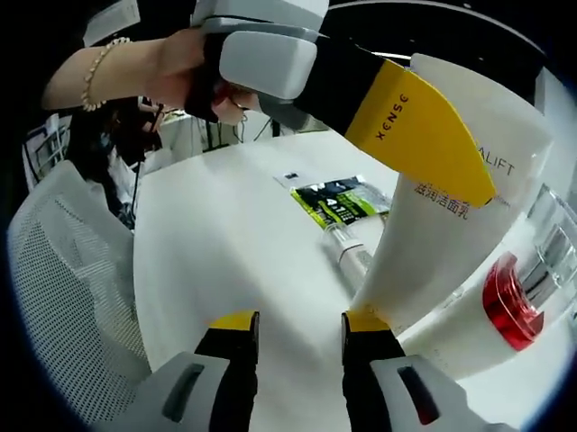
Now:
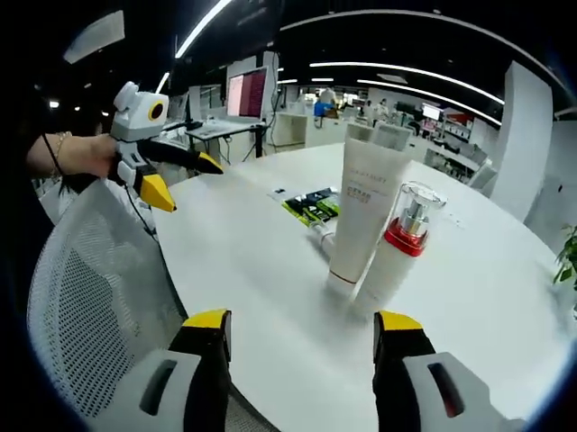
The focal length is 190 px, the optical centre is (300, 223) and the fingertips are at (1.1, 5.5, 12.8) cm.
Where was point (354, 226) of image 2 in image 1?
[420, 251]
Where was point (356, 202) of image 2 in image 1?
[437, 210]
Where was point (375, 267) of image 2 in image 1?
[439, 336]
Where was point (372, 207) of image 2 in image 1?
[473, 223]
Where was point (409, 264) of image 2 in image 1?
[501, 356]
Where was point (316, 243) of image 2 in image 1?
[332, 258]
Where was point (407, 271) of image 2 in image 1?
[492, 364]
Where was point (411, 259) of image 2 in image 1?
[508, 351]
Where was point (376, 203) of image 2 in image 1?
[482, 217]
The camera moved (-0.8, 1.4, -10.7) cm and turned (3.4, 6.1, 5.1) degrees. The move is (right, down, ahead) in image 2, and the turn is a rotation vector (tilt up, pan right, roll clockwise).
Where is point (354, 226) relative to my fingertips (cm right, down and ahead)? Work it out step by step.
Same point in image 1: (420, 251)
Lens distortion: too large to triangulate
Estimated depth ≈ 18.1 cm
Right of the camera ≈ 5.3 cm
Down from the camera ≈ 0.3 cm
Offset = (right, down, depth) - fingertips = (5.3, 0.3, 18.1) - (1.1, 5.5, 12.8) = (4.2, -5.2, 5.3) cm
If I closed now, would that point be between the fingertips? no
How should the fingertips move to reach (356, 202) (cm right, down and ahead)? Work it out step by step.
Same point in image 1: (437, 210)
Lens distortion: too large to triangulate
Estimated depth ≈ 16.9 cm
Right of the camera ≈ 5.2 cm
Down from the camera ≈ -2.0 cm
Offset = (right, down, depth) - fingertips = (5.2, -2.0, 16.9) - (1.1, 5.5, 12.8) = (4.1, -7.5, 4.1) cm
If I closed now, would that point be between the fingertips? no
